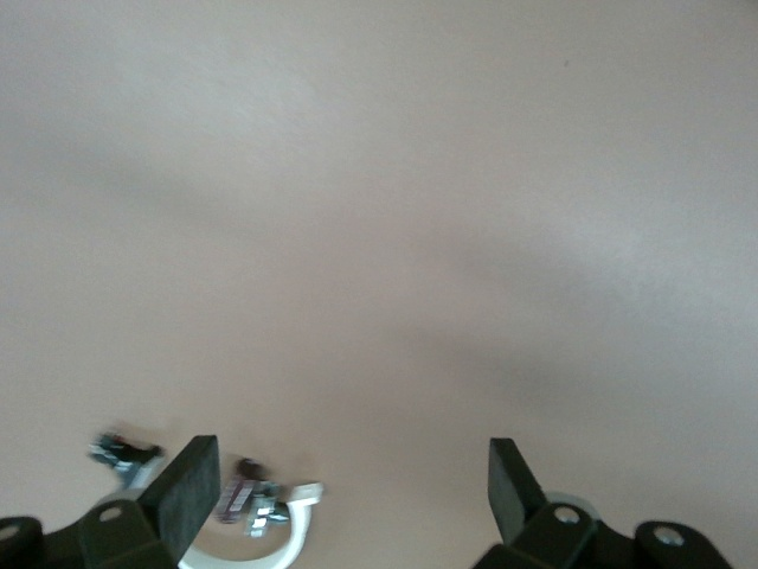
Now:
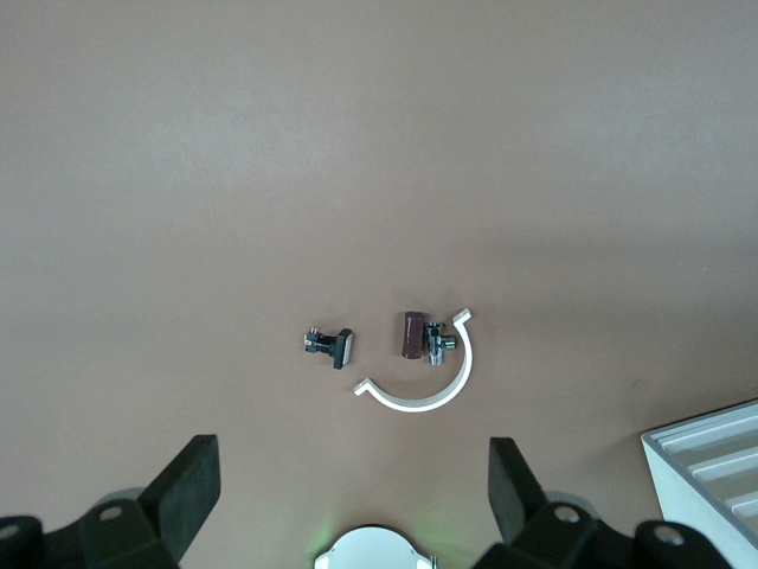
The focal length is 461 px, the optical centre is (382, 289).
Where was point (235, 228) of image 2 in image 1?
[49, 265]
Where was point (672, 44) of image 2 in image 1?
[695, 284]
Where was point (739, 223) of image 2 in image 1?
[677, 514]
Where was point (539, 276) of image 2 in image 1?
[423, 481]
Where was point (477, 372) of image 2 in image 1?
[305, 557]
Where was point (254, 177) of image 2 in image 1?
[98, 212]
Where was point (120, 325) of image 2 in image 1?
out of view
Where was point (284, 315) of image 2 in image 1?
[81, 400]
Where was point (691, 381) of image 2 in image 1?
out of view
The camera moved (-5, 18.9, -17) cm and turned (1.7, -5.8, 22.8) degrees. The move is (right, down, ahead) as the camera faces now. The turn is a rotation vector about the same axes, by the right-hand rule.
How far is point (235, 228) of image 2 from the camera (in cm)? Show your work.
In image 1: (49, 265)
Lens distortion: small
Without the rotation = (49, 265) rotated by (-1.7, 5.8, -22.8) degrees = (131, 394)
Shift in y = 394 - 228 = 166 px
Pixels from centre = 394 - 289 = 105 px
Depth = (focal length * move down - pixels from centre * move ahead) / shift = (461 * 18.9 - 105 * (-17)) / 166 = (8712.9 - (-1785)) / 166 = 10497.9 / 166 = 63.2 cm
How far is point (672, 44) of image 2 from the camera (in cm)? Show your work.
In image 1: (695, 284)
Lens distortion: small
Without the rotation = (695, 284) rotated by (-1.7, 5.8, -22.8) degrees = (739, 158)
Shift in y = 158 - 44 = 114 px
Pixels from centre = 158 - 289 = -131 px
Depth = (focal length * move down - pixels from centre * move ahead) / shift = (461 * 18.9 - (-131) * (-17)) / 114 = (8712.9 - 2227) / 114 = 6485.9 / 114 = 56.9 cm
